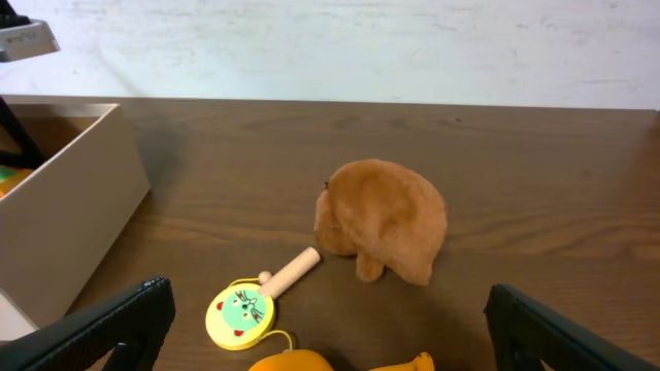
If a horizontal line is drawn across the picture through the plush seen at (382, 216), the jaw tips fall below it.
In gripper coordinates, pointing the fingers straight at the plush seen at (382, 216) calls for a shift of 39 millimeters right and 53 millimeters down.
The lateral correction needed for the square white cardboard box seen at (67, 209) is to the left.
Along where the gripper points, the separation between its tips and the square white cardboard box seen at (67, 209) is 146 millimeters.
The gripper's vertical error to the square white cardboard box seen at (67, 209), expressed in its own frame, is 50 millimeters down.
